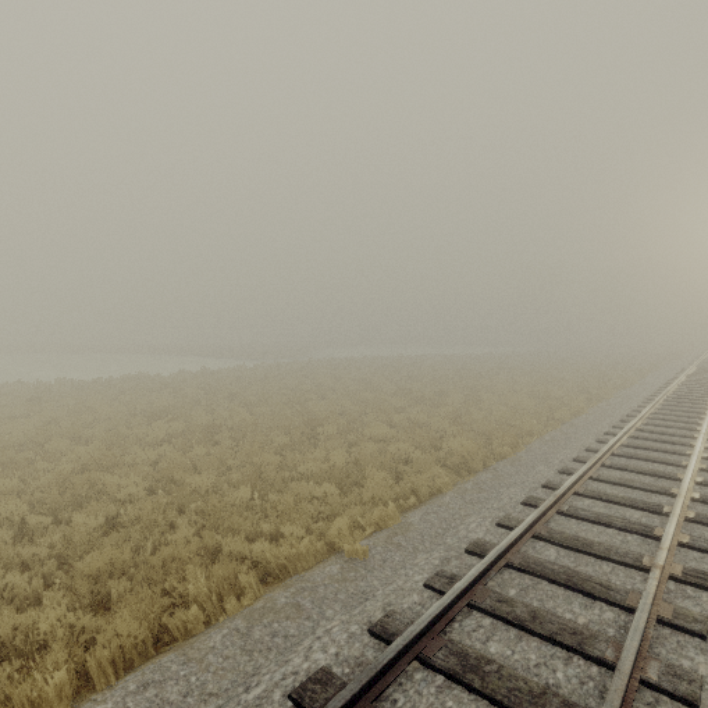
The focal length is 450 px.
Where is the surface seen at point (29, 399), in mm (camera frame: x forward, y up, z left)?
(17752, -1969, 13662)

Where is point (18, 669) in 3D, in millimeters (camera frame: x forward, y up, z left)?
(4716, -3510, 3726)

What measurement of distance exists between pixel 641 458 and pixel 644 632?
7.15m

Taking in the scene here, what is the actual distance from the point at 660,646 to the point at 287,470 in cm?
777

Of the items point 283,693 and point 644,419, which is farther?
point 644,419

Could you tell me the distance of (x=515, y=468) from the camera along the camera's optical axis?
10.4m

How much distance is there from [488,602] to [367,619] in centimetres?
136

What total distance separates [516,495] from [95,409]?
15202 mm

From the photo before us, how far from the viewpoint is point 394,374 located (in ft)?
92.2

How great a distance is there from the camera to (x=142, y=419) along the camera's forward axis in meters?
15.8

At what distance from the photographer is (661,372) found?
30.7 metres

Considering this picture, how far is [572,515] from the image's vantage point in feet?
24.4

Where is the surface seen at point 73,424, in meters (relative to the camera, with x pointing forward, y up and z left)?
(13.86, -2.34, 9.18)

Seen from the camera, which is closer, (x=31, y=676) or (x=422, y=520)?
(x=31, y=676)

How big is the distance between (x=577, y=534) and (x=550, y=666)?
3.04 m

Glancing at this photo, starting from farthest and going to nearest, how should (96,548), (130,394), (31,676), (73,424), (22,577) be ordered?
(130,394) > (73,424) > (96,548) > (22,577) > (31,676)

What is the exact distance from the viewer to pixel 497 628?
4740 mm

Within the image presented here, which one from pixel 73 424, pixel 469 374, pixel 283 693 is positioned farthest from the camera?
pixel 469 374

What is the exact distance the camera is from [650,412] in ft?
51.9

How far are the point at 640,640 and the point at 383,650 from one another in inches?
92.0

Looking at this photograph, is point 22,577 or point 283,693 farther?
point 22,577
